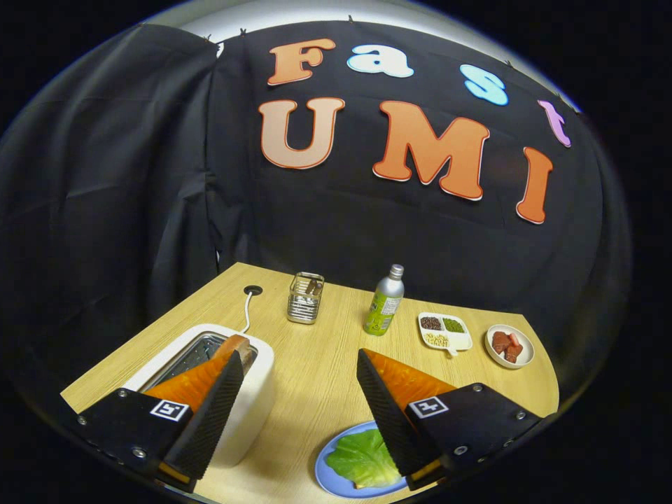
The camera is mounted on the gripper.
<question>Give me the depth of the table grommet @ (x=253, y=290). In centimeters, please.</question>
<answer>around 60.1 cm</answer>
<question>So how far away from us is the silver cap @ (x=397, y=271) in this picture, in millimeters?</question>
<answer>around 465 mm</answer>
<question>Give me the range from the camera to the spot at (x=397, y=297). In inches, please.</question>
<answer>around 18.5 in</answer>
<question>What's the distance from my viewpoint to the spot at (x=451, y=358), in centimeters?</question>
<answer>around 45.1 cm</answer>
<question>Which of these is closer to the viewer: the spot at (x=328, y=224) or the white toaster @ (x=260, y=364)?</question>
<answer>the white toaster @ (x=260, y=364)</answer>
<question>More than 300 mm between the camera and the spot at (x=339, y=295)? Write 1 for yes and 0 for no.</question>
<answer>1</answer>
